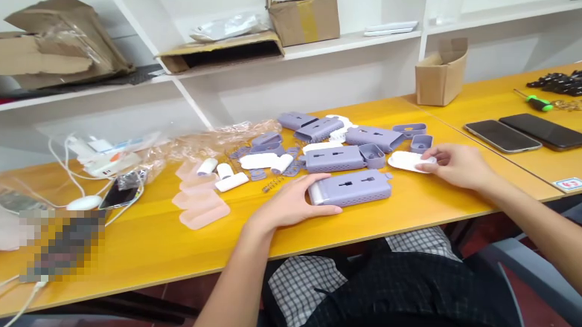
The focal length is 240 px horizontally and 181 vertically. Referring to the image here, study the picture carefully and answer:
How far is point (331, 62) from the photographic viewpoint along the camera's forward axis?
39.84 inches

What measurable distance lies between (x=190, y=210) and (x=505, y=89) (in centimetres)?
95.6

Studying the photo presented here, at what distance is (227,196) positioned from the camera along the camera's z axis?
1.653 ft

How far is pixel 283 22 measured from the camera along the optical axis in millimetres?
759

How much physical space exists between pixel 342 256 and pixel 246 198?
0.317 m

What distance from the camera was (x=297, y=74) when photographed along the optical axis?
3.489ft

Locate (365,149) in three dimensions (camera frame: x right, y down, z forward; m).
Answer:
(0.167, -0.042, 0.514)

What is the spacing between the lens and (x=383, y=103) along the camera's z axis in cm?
73.5

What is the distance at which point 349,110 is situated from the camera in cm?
73.7

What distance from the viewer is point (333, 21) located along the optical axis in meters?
0.754

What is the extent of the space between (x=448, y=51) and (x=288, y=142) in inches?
23.15

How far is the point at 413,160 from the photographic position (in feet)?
1.398

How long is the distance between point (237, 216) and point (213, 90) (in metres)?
0.761

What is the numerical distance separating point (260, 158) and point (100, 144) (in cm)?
54.3

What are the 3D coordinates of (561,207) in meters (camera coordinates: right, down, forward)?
(0.770, 0.168, 0.573)

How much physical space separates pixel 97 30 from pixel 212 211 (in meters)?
0.725

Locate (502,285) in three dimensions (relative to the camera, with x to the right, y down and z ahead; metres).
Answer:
(0.413, 0.319, 0.406)

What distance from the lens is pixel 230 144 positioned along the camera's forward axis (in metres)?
0.666
